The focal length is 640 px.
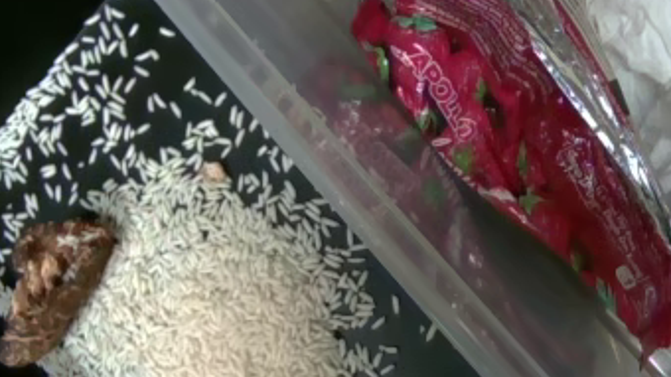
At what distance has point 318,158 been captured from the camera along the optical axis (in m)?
0.125

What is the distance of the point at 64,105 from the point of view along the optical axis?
10.68 inches

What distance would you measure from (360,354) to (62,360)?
13.2 centimetres

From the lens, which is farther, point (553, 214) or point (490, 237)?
point (490, 237)

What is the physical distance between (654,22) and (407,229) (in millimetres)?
98

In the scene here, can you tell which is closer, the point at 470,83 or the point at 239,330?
the point at 470,83

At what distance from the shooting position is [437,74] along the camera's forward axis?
0.191 metres

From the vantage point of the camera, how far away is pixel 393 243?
0.121 meters

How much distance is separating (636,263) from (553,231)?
2.1cm

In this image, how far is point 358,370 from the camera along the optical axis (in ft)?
0.753

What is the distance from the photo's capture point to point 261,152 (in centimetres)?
24.1

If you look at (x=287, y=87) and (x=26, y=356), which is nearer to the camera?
(x=287, y=87)

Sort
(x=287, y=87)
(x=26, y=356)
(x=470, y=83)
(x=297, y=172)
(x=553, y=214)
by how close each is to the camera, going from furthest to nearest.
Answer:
(x=26, y=356) → (x=297, y=172) → (x=470, y=83) → (x=553, y=214) → (x=287, y=87)

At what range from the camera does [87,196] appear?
10.59 inches

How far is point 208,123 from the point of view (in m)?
0.249

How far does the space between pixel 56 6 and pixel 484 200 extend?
17.9 cm

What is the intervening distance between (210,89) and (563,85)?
0.455 ft

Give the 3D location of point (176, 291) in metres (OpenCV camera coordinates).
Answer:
(-0.061, 0.040, 0.254)

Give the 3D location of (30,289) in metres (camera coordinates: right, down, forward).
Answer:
(-0.113, 0.038, 0.250)

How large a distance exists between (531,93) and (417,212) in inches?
1.73

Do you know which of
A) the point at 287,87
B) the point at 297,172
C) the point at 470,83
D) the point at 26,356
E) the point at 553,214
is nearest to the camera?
the point at 287,87

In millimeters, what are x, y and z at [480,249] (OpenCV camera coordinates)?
(41, 17, 177)

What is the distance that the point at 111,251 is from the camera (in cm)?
26.3
